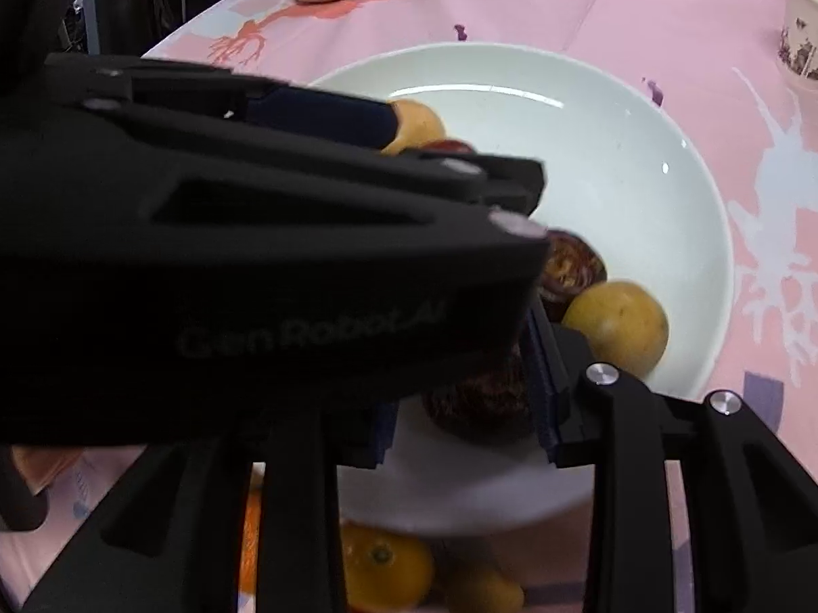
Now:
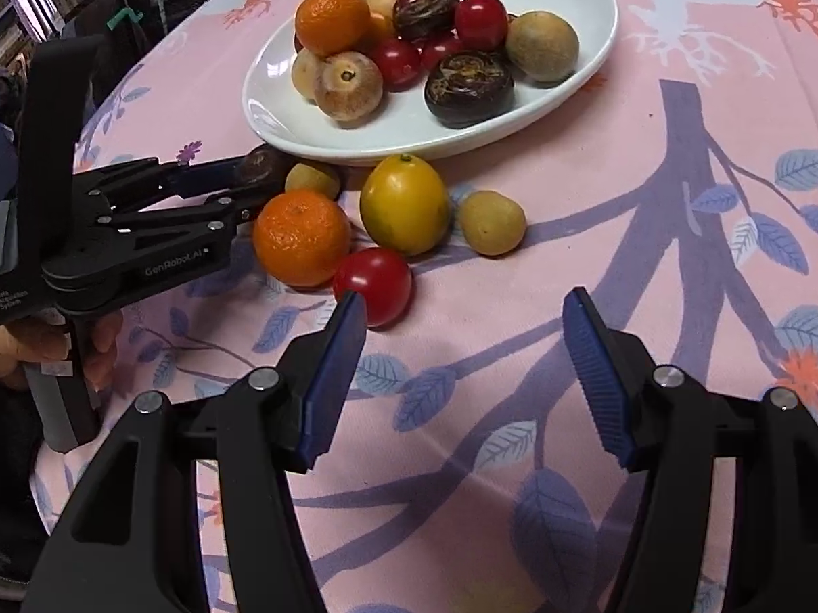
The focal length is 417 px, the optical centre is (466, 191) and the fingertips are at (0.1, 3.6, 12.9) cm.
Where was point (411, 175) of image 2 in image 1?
[389, 576]
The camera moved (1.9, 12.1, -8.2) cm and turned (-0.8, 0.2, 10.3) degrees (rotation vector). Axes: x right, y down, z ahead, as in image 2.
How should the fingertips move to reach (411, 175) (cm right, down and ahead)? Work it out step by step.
In image 1: (389, 576)
Lens distortion: too large to triangulate
Estimated depth ~ 16.4 cm
Right of the camera = (x - centre x) * depth / focal length = (411 - 466) * 16.4 / 417 = -2.2 cm
Down from the camera = (y - centre y) * depth / focal length = (175 - 191) * 16.4 / 417 = -0.6 cm
Offset = (right, down, depth) - fingertips = (-2.2, -0.6, 16.4) - (0.1, 3.6, 12.9) = (-2.3, -4.2, 3.5) cm
Between the fingers? no
